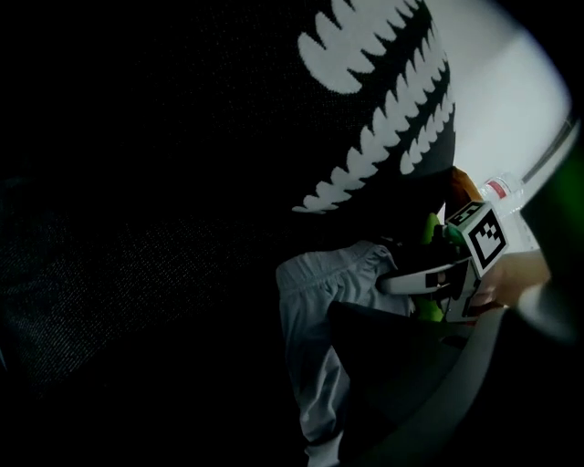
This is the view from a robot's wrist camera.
Input: Is point <359, 173> in excess of 200 millimetres from the lens? Reply YES or NO.
Output: NO
Input: Tell me if point <330, 109> is farther away than point <405, 175>. Reply YES or NO.
Output: NO
Input: Need depth of point <338, 111> from the camera. (in mm) Answer in a sentence.
Output: It's roughly 63 millimetres from the lens.
Input: need distance point <255, 130> to point <359, 173>
(in mm) Tell me briefly.
Output: Somewhere around 90 millimetres.
Input: In this picture, how far from the camera is point <378, 125> in mm? Tell me briefly.
Output: Approximately 74 millimetres.
Input: Judging from the image, how far is point <338, 111> from point <318, 111> in mm? Answer in a sentence.
Output: It's about 13 millimetres.
